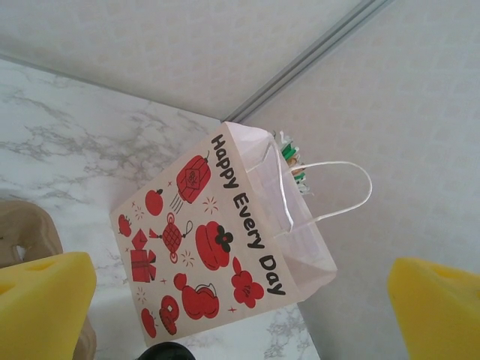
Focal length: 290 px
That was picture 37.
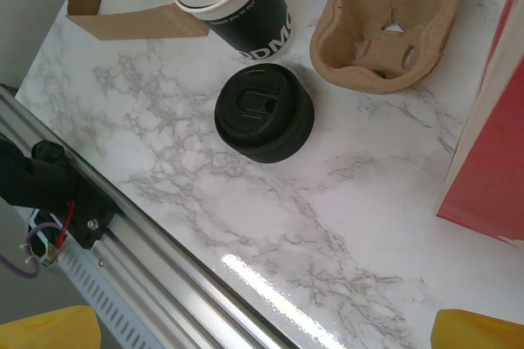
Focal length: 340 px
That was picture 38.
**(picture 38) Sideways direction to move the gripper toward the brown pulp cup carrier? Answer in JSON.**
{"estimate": "right"}

